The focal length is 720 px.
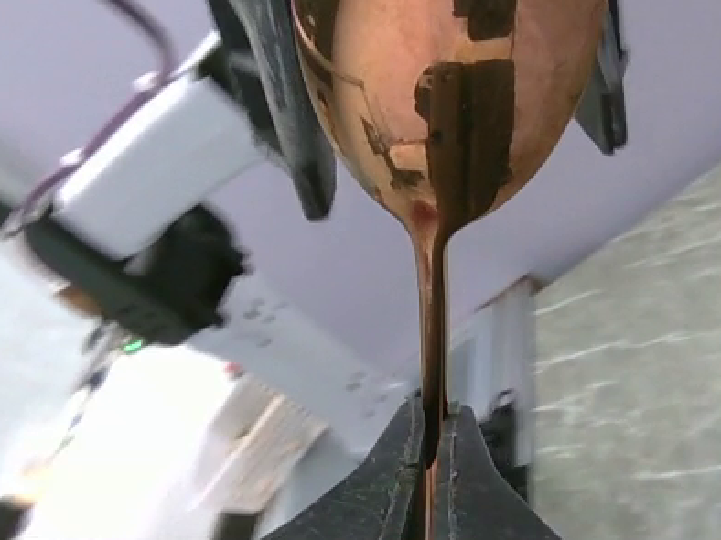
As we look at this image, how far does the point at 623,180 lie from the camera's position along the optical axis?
771mm

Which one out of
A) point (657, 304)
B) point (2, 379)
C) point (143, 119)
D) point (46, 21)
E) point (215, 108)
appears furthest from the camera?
point (2, 379)

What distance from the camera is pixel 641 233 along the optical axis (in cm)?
74.0

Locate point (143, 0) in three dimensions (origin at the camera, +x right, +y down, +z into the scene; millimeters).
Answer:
(-206, -259, 752)

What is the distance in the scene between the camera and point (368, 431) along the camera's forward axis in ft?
1.968

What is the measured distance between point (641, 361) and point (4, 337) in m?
2.891

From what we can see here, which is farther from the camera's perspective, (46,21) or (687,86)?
(46,21)

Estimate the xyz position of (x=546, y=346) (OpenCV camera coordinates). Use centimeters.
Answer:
(20.4, 8.4, 76.8)

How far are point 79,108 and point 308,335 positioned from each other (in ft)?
1.524

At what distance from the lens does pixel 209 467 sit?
1.255 m

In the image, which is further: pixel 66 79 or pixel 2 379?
pixel 2 379

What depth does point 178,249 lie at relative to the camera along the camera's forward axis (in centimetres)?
50.2

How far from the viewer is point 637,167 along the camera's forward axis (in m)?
0.757

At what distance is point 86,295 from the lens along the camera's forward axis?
19.51 inches

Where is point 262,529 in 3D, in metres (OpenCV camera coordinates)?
(-0.151, 0.405, 1.122)

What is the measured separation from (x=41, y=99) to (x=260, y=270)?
307 mm

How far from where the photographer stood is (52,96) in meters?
0.867

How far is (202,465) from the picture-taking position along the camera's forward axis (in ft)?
4.101

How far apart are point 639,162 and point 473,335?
302mm

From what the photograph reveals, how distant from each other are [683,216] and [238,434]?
86.4 cm

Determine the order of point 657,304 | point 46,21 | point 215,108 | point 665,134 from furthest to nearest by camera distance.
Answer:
point 46,21
point 665,134
point 657,304
point 215,108

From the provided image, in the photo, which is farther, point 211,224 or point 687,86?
point 687,86

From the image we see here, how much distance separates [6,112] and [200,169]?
598 millimetres
